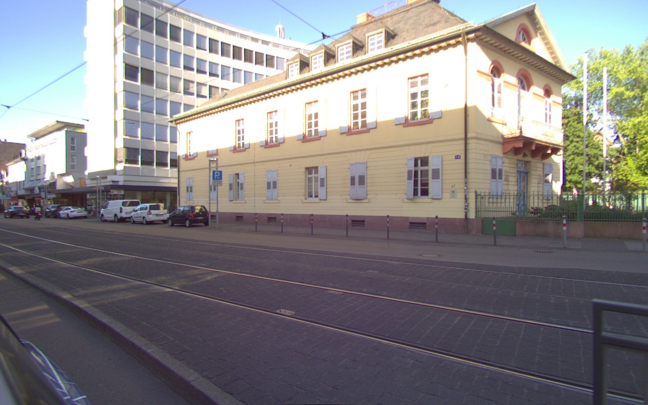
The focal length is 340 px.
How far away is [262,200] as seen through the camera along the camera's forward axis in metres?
23.9

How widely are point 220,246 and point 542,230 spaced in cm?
1253

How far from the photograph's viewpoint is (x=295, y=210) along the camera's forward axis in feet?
71.8

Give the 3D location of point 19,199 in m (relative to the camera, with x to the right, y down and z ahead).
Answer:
(-62.15, -0.38, 69.81)

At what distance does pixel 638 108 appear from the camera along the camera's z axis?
137 feet

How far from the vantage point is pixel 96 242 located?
12.6 metres

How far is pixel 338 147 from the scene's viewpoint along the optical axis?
1974 cm

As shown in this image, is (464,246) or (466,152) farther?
(466,152)

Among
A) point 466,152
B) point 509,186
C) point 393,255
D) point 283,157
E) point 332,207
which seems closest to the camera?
point 393,255

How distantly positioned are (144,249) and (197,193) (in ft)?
63.5

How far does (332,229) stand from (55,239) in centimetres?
1274

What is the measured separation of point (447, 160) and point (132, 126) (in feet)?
124

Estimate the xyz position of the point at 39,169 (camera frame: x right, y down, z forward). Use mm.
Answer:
(-51978, -5721, 62612)

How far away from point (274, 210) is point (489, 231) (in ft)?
44.2

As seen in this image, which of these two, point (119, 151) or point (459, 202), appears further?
point (119, 151)

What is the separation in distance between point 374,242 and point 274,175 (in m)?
11.6

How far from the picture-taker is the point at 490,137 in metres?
15.7

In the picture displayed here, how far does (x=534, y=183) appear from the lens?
18401 millimetres

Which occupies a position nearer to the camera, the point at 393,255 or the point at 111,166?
the point at 393,255

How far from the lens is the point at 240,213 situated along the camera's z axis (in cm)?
2547

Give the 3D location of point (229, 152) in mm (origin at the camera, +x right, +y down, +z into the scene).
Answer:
(-6979, -3703, 26254)

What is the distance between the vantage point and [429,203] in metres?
16.4

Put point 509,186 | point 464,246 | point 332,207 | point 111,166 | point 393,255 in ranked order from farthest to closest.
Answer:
point 111,166, point 332,207, point 509,186, point 464,246, point 393,255
